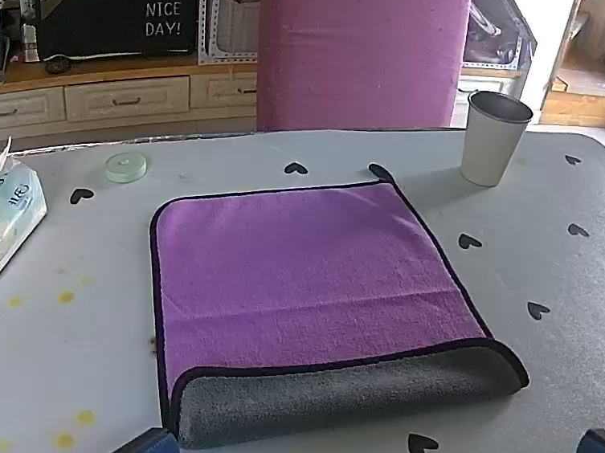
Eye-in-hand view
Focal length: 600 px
Q1. Relative to the paper cup near (497, 120), is steering to the left a move toward or away from it?
A1. away from

Q2. If x-coordinates increased from the right edge toward the left edge, would the paper cup near (497, 120) have a higher x-coordinate than the small round lid near (127, 167)?
A2. no

Q3. Scanning the photo from its left edge to its right, does the centre come before or after the small round lid near (127, 167)?
A3. after

